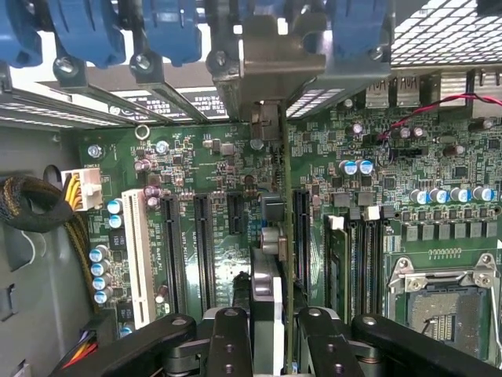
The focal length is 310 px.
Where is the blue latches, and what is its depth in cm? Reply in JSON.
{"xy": [165, 32], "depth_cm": 6.7}
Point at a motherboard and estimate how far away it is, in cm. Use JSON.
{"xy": [212, 157], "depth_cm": 19.1}
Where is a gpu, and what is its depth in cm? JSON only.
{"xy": [271, 301], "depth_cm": 11.6}
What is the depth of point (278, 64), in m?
0.079
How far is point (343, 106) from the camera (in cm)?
18.3
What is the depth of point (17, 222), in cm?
13.1
